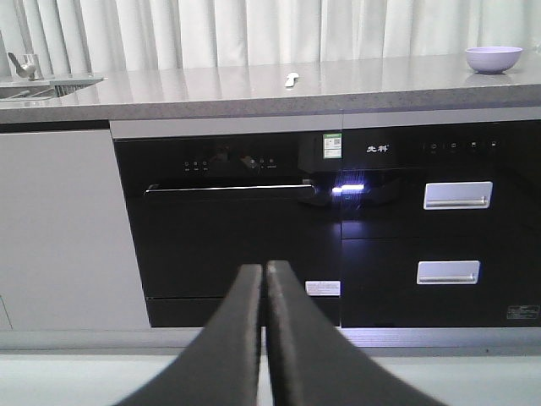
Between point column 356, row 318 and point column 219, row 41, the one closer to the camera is point column 356, row 318.
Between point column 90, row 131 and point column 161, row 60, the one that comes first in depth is point column 90, row 131.
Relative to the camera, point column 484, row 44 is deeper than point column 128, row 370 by 0.22 m.
